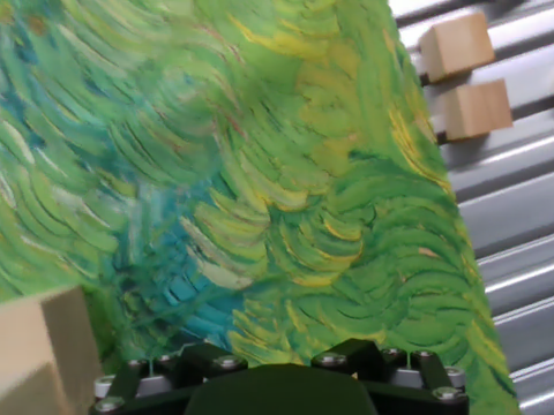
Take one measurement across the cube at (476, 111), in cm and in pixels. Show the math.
Real size ≈ 2.8 cm
Edges: (472, 86), (481, 135)
Size in pixels = √((481 − 472)² + (135 − 86)²) = 50 px
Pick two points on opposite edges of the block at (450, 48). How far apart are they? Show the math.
Real size ≈ 3.8 cm
Edges: (423, 57), (489, 36)
Size in pixels = √((489 − 423)² + (57 − 36)²) = 69 px
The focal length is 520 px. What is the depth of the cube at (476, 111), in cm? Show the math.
Distance = focal length × real size / size in pixels = 520 × 2.8 / 50 = 29.1 cm
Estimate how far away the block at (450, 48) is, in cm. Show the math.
Distance = focal length × real size / size in pixels = 520 × 3.8 / 69 = 28.6 cm
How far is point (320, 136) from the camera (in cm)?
30.5
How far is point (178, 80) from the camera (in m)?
0.30
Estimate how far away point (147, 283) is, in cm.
29.6
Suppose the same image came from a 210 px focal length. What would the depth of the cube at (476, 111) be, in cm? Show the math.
Distance = focal length × real size / size in pixels = 210 × 2.8 / 50 = 11.8 cm
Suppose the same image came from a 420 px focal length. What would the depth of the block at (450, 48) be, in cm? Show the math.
Distance = focal length × real size / size in pixels = 420 × 3.8 / 69 = 23.1 cm
